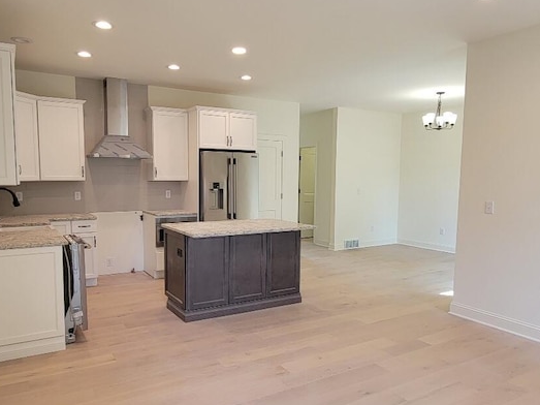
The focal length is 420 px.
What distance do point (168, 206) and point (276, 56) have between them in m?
2.79

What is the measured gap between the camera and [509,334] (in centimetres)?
386

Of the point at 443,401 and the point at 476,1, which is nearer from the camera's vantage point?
the point at 443,401

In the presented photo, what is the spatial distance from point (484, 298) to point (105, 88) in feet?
16.9

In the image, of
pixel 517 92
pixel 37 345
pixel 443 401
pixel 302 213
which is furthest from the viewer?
pixel 302 213

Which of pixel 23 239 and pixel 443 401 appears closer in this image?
pixel 443 401

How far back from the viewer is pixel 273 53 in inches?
179

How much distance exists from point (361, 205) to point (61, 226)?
18.5 ft

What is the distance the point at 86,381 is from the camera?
2762 mm

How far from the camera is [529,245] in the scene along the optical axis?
3.76 metres

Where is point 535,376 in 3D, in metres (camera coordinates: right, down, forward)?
(1.90, 1.25, 3.03)

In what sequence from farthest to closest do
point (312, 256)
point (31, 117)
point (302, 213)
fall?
point (302, 213) → point (312, 256) → point (31, 117)

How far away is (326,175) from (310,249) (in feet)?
4.93

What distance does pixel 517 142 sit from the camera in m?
3.85

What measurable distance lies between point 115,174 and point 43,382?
11.6ft

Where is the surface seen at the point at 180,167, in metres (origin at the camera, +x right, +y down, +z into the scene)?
(-1.31, -0.50, 6.01)

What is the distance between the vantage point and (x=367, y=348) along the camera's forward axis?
11.3 feet

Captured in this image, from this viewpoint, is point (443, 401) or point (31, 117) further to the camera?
point (31, 117)

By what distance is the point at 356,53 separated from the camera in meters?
4.55

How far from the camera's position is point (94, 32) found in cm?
381

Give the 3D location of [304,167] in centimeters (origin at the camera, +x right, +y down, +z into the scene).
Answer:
(78, -80, 977)

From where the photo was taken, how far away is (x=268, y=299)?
4.48 m

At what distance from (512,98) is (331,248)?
474cm
